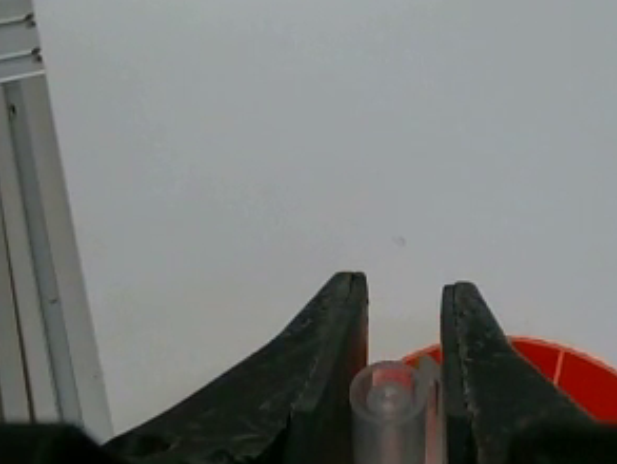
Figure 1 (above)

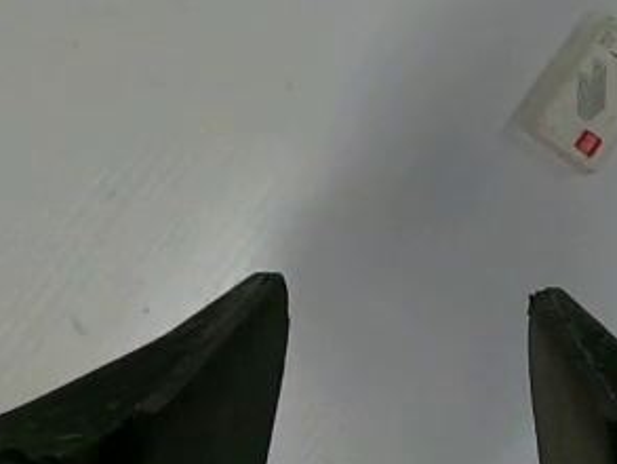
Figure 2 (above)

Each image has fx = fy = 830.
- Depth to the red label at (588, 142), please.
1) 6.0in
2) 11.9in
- 2) 11.9in
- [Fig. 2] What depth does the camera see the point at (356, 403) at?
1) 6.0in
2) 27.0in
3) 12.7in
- 3) 12.7in
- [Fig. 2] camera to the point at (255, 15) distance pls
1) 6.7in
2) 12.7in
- 2) 12.7in
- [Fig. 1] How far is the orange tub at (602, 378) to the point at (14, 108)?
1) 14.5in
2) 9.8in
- 1) 14.5in
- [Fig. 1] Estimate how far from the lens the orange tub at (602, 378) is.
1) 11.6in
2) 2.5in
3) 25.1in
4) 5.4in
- 1) 11.6in
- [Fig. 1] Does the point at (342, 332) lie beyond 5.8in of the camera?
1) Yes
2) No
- 2) No
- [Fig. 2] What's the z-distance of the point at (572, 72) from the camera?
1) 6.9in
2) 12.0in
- 2) 12.0in
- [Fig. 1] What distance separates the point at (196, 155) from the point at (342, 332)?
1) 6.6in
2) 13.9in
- 2) 13.9in
